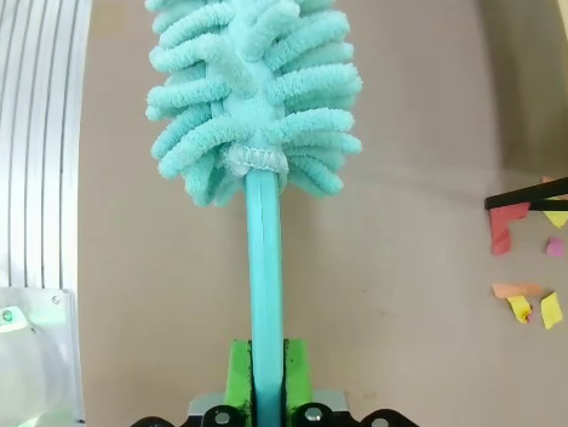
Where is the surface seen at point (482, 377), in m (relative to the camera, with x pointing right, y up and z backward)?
(0.182, -0.143, -0.353)

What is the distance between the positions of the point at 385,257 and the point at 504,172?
0.133 meters

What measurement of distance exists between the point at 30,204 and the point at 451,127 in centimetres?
56.2

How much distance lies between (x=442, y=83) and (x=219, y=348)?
12.41 inches

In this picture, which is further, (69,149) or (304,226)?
(69,149)

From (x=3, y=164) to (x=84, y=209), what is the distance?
0.296 meters

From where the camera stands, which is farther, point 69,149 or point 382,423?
point 69,149

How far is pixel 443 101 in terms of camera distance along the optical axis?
372 millimetres

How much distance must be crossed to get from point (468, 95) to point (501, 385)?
0.260m

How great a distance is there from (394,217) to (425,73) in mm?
134

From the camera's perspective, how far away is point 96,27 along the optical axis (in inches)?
16.63

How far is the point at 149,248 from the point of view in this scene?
405 millimetres

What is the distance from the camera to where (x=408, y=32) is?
14.95 inches

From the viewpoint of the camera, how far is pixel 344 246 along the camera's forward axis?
1.243 feet

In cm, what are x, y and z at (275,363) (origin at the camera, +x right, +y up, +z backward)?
(-0.2, -4.3, -12.4)

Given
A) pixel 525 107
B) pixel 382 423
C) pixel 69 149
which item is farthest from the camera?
pixel 69 149

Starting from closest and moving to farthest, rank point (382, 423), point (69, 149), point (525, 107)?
point (382, 423) < point (525, 107) < point (69, 149)

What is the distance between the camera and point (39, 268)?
1.870 ft

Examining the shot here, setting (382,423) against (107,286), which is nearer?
(382,423)

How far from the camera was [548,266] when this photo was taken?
1.145 ft

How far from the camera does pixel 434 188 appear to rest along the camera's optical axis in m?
0.370

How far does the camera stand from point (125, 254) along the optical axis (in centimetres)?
40.8

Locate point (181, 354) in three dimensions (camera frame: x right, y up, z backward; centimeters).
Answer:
(-9.6, -13.3, -39.5)
